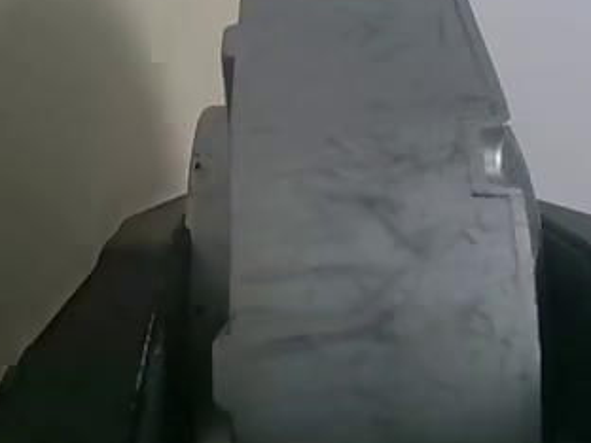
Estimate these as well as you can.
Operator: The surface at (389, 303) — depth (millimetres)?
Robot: Depth: 69 millimetres.
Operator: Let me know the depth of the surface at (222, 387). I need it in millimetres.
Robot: Roughly 69 millimetres.
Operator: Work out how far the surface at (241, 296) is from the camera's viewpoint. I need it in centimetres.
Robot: The camera is 6.9 centimetres from the surface at (241, 296).
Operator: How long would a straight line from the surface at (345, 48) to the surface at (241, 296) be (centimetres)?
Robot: Around 3.1 centimetres.
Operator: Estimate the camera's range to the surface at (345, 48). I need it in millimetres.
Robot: Its depth is about 83 millimetres.
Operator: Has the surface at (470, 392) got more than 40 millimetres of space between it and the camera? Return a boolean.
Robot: true
